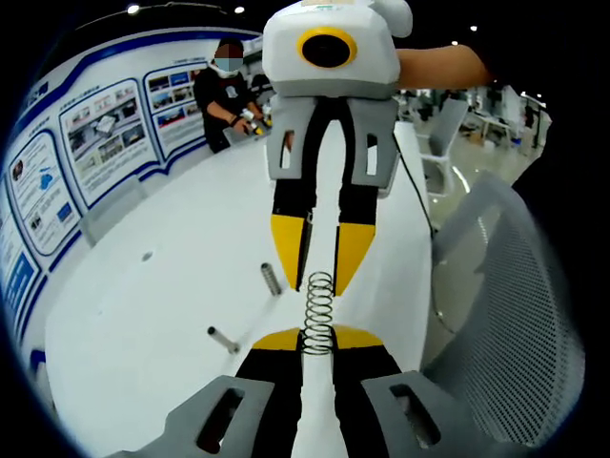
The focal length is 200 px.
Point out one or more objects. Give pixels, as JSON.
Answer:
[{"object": "mesh chair", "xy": [515, 315]}]

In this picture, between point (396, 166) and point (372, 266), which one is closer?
point (396, 166)

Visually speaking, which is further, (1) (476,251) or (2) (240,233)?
(2) (240,233)

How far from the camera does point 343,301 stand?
0.848 ft

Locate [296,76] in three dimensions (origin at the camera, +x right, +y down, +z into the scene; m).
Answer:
(-0.008, -0.087, 0.088)

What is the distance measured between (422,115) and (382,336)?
5.62 m

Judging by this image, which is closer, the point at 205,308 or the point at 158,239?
the point at 205,308

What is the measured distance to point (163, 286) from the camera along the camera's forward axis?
313 mm

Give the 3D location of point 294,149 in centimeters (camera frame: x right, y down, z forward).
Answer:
(-0.9, -5.1, 11.5)

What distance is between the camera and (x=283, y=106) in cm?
11.2

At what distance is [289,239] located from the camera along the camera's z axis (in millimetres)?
117

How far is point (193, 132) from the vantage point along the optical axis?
1.92 meters

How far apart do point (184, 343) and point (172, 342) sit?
0.03 m

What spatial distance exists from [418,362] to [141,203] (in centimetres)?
117.2

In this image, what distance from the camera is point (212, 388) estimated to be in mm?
46

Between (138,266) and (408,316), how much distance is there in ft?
1.90

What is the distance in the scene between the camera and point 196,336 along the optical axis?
0.23 metres

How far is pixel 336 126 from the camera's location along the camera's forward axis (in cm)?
122.8
